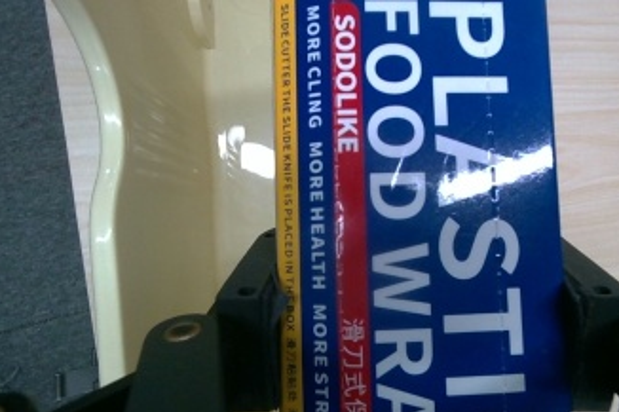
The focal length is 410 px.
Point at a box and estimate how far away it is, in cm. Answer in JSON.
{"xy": [420, 261], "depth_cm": 8.0}
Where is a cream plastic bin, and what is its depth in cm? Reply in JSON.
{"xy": [177, 52], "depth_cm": 26.5}
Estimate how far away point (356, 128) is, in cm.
8.1
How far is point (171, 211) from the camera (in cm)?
23.2
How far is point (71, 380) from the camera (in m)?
0.898
